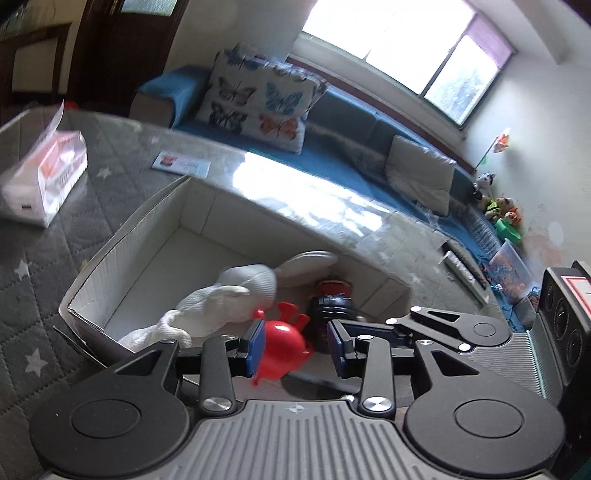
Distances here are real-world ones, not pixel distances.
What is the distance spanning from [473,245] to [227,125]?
1.881 meters

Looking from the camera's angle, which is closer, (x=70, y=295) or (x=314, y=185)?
(x=70, y=295)

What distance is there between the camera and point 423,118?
7.439ft

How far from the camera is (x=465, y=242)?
1731 millimetres

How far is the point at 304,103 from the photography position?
1.371 meters

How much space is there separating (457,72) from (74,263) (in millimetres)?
3258

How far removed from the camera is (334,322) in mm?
140

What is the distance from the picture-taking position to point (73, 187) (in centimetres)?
25.5

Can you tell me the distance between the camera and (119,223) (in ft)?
0.853

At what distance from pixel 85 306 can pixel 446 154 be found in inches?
109.90

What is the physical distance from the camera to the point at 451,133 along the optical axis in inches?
93.50

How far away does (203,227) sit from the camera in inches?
11.45

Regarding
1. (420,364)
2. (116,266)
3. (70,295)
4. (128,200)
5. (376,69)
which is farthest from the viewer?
(376,69)

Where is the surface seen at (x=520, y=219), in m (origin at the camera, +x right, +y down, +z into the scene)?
(1.837, -0.334, 1.706)

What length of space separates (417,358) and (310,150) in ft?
5.218

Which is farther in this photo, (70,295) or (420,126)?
(420,126)

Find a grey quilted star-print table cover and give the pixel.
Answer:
(41, 259)

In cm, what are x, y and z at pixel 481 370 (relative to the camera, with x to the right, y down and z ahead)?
(5.6, 3.4, 6.5)
